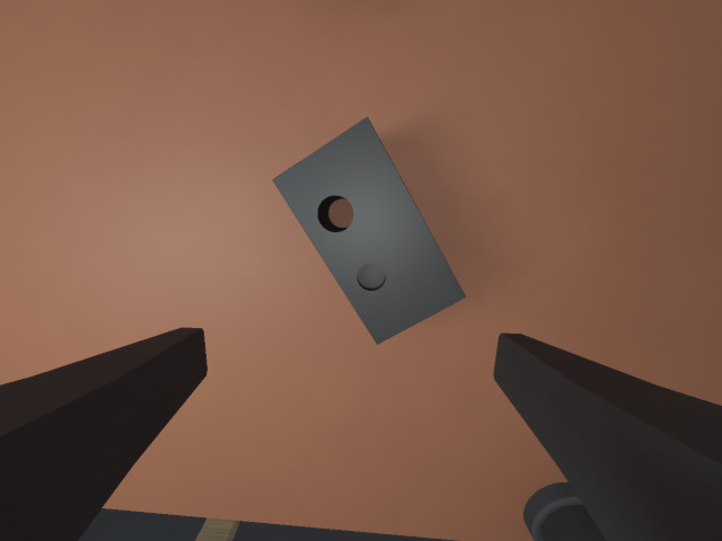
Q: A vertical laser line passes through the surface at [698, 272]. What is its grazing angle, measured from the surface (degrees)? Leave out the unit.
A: 90
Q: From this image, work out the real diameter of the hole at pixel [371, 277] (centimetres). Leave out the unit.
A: 2.2
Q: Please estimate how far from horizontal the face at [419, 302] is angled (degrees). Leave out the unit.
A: 0
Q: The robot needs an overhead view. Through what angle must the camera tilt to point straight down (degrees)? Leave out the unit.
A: 12
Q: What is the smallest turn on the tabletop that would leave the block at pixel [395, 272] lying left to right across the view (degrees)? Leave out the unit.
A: 59
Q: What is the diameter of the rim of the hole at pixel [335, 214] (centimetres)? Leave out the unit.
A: 2.7
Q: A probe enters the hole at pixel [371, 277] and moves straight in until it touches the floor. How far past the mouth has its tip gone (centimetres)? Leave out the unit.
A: 0.8
